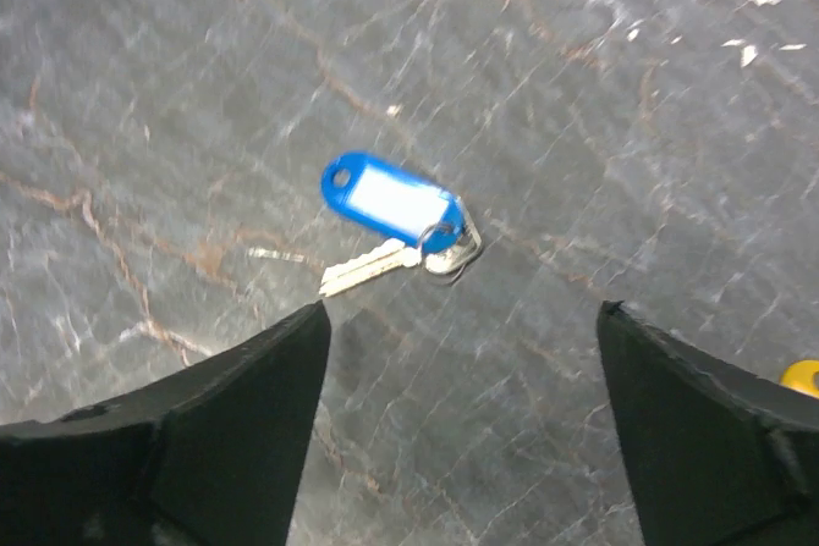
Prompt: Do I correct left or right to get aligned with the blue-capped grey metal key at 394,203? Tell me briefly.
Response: The answer is left.

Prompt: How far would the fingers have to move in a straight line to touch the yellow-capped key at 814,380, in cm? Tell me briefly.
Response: It's 11.7 centimetres.

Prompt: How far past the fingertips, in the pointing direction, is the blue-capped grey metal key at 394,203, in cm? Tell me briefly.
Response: Close to 3.8 centimetres.

